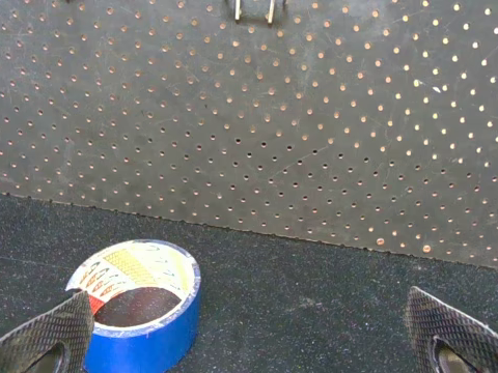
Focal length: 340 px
- From the camera's view, which way, left or right, would the gripper need to slide to meet the tape roll at (x=139, y=278)?
= left
- If a hand at the photo's centre reaches for the tape roll at (x=139, y=278), does it go right or left?
= left
- After mirroring the image top-to-bottom, is the pegboard at (x=362, y=124) on the right or left side?
= right
